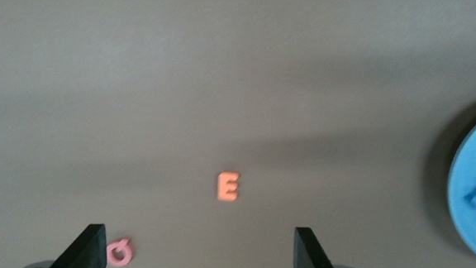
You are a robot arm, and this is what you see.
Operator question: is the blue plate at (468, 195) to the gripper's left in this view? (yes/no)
No
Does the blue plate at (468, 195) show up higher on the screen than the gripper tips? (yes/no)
Yes
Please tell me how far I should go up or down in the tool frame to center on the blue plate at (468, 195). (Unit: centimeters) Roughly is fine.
down: 3
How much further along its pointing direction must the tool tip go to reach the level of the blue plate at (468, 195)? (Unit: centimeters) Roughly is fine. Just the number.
17
